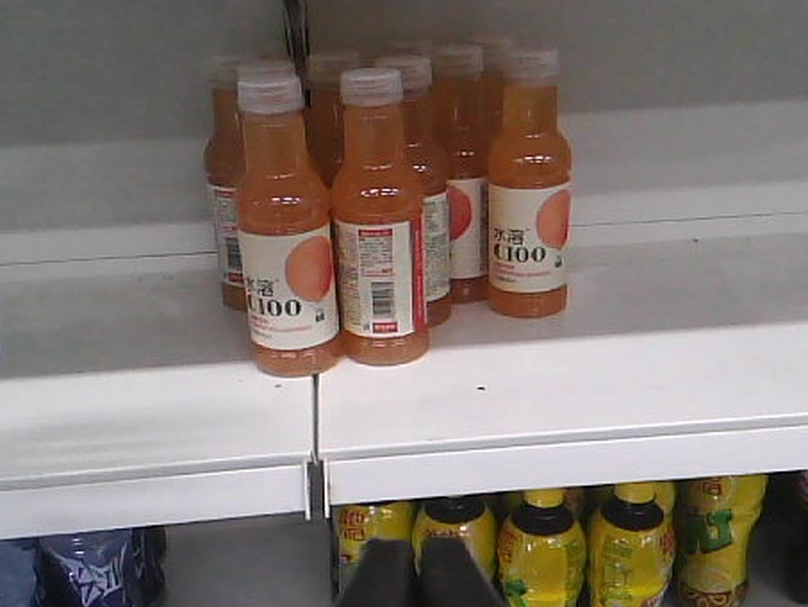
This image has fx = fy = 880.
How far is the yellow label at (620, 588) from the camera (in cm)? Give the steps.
True span: about 5.4 cm
Edge pixels: (590, 586), (662, 593)
Apparent span = sqrt((662 - 590)^2 + (593 - 586)^2) = 72 px
Distance from the camera = focal length * true span / apparent span = 880 * 5.4 / 72 = 66.0 cm
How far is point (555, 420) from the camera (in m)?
0.56
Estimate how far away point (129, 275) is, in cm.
81.1
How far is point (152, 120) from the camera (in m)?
0.76
